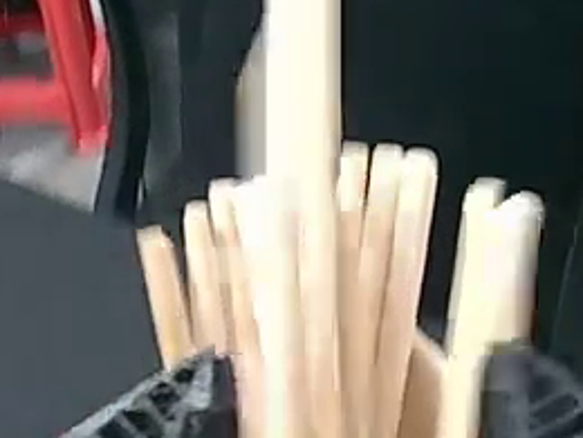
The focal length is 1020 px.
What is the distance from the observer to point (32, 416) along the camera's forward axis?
35.7cm

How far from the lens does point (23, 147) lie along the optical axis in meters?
1.802

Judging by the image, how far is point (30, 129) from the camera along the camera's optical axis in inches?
72.62

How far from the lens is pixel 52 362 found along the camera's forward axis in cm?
37.5

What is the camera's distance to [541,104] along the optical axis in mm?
541

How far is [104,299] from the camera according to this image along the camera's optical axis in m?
0.398

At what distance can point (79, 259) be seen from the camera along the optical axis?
16.40 inches

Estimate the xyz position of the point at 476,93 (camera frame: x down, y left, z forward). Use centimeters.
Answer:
(-6.9, -10.2, 55.6)

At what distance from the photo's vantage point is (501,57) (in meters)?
0.537

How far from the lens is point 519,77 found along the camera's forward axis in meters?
0.538
